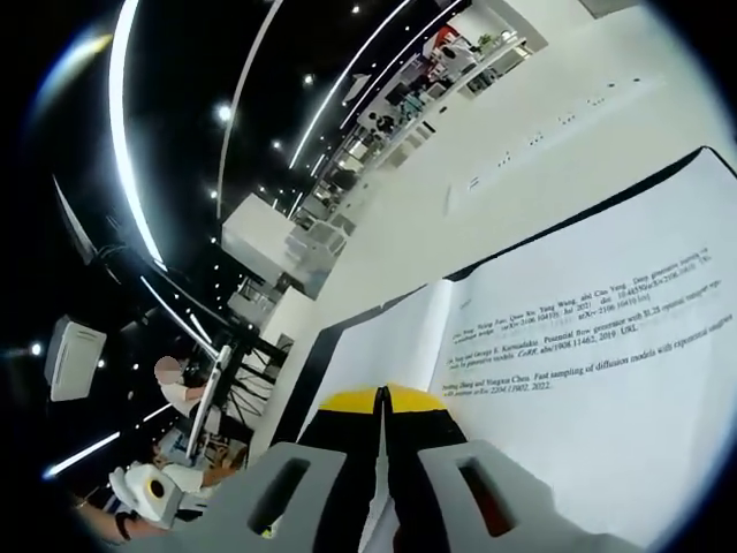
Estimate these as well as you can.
Between the spot at (185, 154) and the spot at (255, 278), the lens is nearest to the spot at (185, 154).
The actual distance between the spot at (255, 278) and the spot at (191, 136) is close to 3.13 m.
Straight-line distance, the spot at (278, 355) to the spot at (248, 297): 4.66 m.
Going straight from the spot at (296, 297) to the spot at (358, 154) covers 3.82 m.
The image puts the spot at (248, 297) at a depth of 4.57 m.
By my estimate, the spot at (296, 297) is 1.93 m from the camera.
Depth comparison of the spot at (358, 154) and the spot at (191, 136): the farther is the spot at (358, 154).
